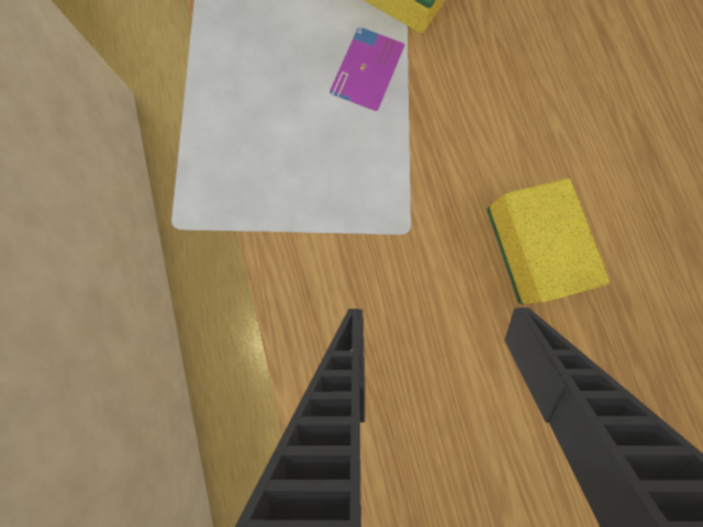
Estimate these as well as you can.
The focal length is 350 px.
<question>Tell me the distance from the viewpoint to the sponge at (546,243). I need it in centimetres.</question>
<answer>About 29.8 centimetres</answer>
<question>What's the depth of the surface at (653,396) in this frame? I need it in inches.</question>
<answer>About 12.6 inches</answer>
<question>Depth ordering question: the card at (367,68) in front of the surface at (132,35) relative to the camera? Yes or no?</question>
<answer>Yes</answer>
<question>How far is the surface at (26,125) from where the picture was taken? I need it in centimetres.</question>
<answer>About 57.1 centimetres</answer>
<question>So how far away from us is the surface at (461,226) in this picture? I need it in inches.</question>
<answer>About 13.3 inches</answer>
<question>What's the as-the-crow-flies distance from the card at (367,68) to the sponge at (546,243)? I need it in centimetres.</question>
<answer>About 24.8 centimetres</answer>
